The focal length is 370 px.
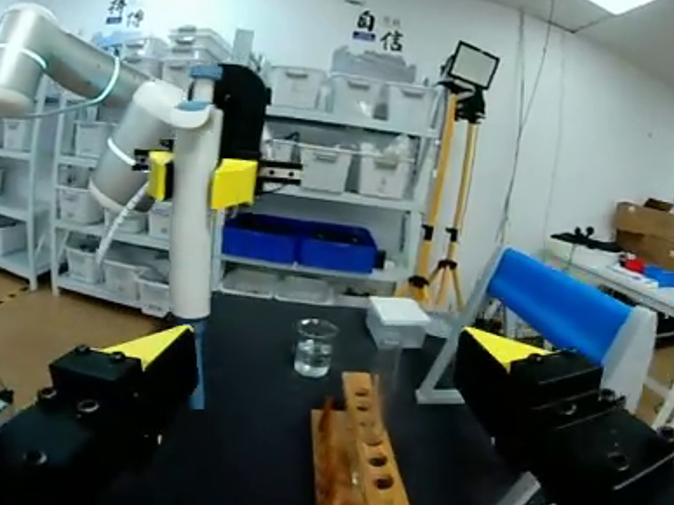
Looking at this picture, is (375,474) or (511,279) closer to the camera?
(375,474)

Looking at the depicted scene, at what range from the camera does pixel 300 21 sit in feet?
7.198

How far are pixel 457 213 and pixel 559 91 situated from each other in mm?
1575

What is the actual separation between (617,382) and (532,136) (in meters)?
2.812

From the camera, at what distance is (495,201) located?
2581 millimetres

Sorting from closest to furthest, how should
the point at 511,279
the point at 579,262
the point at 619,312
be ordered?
1. the point at 619,312
2. the point at 511,279
3. the point at 579,262

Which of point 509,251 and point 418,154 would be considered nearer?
point 509,251

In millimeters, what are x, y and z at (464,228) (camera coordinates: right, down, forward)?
(942, -158, 2612)

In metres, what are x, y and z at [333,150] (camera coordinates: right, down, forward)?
(-0.017, -0.517, 1.821)

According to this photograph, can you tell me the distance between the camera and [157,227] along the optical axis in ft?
6.447

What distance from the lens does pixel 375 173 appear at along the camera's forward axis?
1905 millimetres

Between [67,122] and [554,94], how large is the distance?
3.844 meters

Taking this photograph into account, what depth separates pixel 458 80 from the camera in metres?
1.670

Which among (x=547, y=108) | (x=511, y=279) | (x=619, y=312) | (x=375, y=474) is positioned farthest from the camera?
(x=547, y=108)

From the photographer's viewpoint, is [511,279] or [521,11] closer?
[511,279]

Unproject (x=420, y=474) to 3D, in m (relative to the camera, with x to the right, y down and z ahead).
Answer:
(0.103, 0.280, 0.389)

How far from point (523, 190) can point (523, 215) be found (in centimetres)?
19.4

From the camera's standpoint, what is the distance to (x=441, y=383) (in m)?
0.608

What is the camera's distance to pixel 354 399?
408 millimetres

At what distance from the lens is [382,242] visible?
2597 millimetres

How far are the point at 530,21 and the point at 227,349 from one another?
3.172 meters

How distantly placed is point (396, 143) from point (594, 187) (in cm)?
218.7

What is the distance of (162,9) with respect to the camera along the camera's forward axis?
208.0cm
